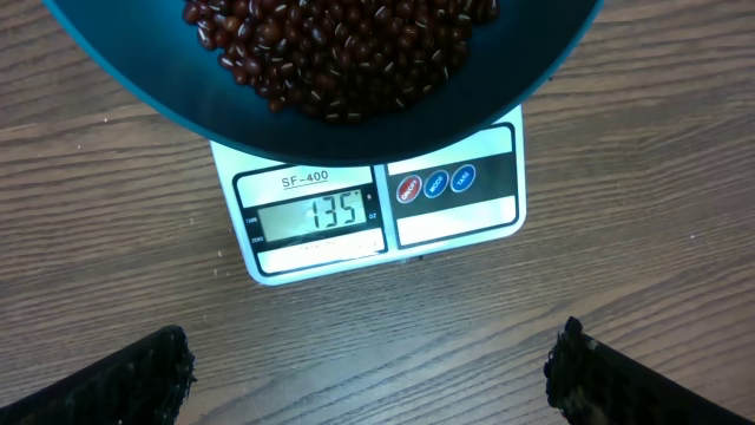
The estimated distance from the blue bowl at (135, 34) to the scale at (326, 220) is 11.0 cm.
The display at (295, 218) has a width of 1.8 cm.
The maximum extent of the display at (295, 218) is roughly 5.1 cm.
